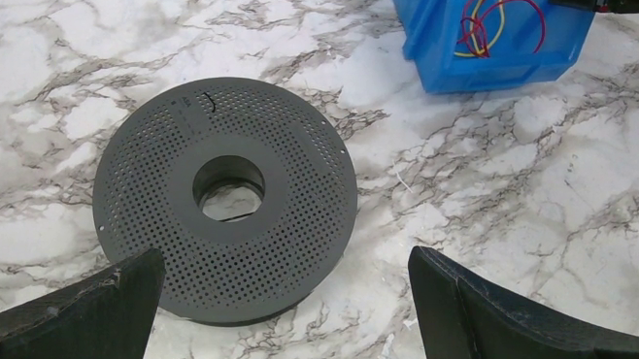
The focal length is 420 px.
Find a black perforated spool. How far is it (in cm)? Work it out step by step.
Location: (228, 125)
Edge pixels: (134, 112), (319, 282)
Apparent size = sqrt((319 - 134)^2 + (282 - 112)^2) = 251 px
Real size ≈ 19.7 cm
Depth = focal length * real size / apparent size = 420 * 19.7 / 251 = 33.0 cm
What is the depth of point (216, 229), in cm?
30.9
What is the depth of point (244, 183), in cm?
38.7
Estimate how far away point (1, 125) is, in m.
0.388
